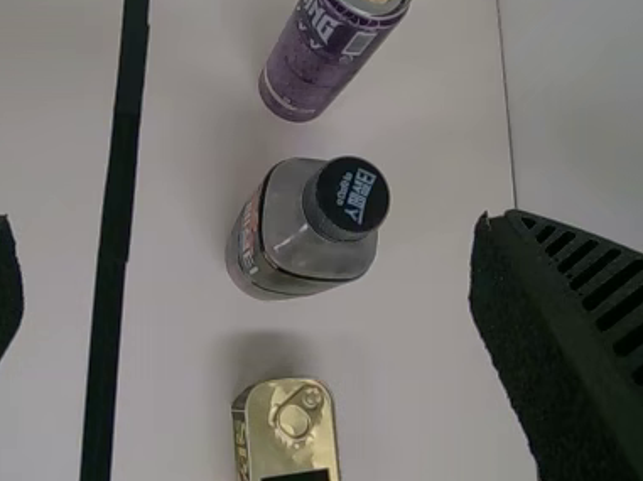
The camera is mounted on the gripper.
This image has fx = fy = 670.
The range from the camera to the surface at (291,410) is 40.5 cm.
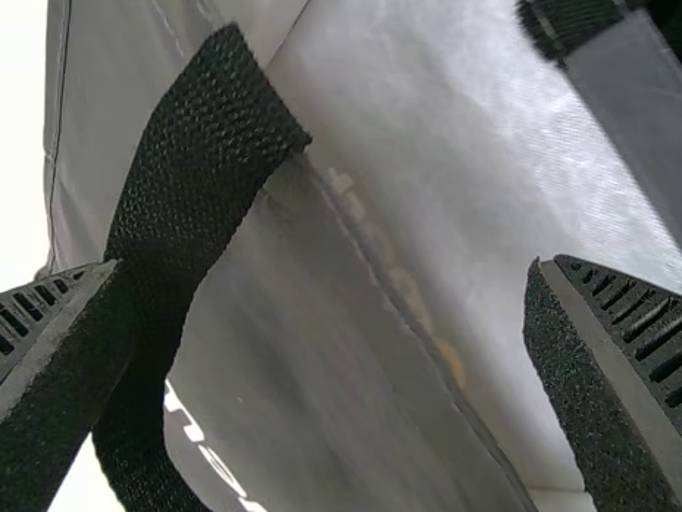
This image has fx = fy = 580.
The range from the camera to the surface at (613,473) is 7.5 cm.
